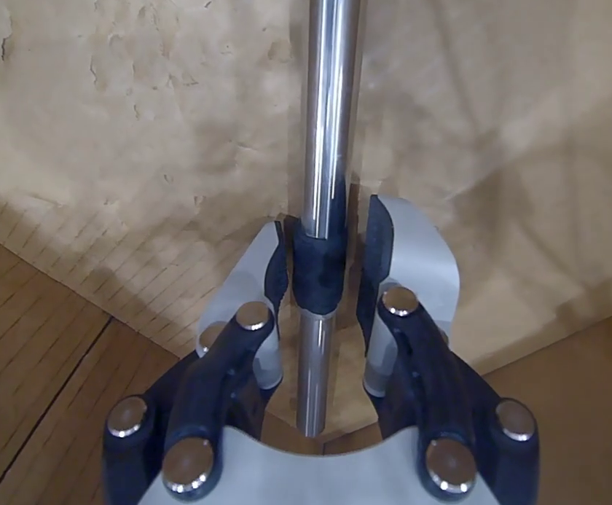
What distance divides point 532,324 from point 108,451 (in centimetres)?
15.8

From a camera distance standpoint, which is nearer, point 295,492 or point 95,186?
point 295,492

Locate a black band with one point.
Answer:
(317, 267)

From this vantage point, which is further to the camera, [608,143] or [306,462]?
[608,143]

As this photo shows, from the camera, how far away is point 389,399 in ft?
0.28

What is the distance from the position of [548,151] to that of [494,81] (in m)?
0.03

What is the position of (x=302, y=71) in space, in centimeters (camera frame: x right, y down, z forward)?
(-0.2, -5.1, 9.8)

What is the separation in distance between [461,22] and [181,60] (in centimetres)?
7.9

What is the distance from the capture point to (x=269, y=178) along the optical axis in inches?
4.77

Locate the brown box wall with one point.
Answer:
(97, 41)

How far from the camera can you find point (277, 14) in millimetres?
89

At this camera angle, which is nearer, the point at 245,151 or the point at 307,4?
the point at 307,4

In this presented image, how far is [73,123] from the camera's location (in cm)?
11.4

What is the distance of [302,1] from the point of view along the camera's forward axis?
86 mm

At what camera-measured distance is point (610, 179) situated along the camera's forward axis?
0.11 meters

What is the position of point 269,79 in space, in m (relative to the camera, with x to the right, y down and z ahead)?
(-0.011, -0.050, 0.100)

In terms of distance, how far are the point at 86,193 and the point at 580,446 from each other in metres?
0.21

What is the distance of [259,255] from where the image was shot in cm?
10.6

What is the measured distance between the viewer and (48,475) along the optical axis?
0.13m

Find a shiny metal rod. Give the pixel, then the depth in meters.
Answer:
(336, 6), 0.075 meters
